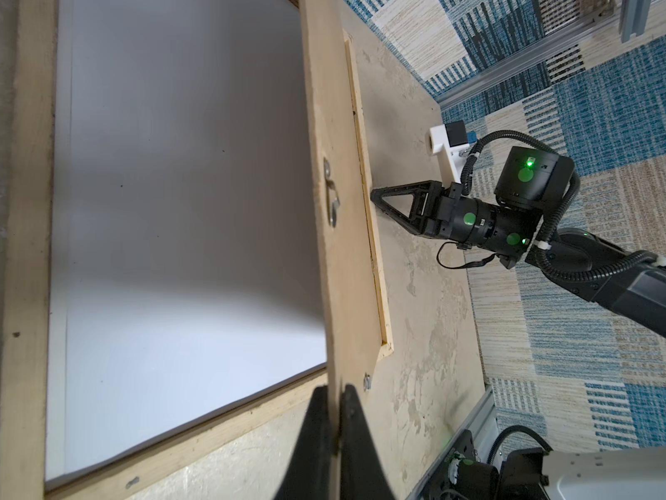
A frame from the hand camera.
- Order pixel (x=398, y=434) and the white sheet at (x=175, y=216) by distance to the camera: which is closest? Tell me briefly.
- The white sheet at (x=175, y=216), I think.
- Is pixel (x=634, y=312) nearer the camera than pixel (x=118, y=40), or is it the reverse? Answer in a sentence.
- The closer one is pixel (x=118, y=40).
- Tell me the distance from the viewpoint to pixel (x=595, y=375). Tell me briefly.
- Around 581 mm.
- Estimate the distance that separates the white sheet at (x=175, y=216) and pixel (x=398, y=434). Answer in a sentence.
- The distance is about 371 mm.
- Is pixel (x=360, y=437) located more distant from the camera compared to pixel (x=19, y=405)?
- No
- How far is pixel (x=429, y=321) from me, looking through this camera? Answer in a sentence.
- Pixel (x=429, y=321) sits about 506 mm away.
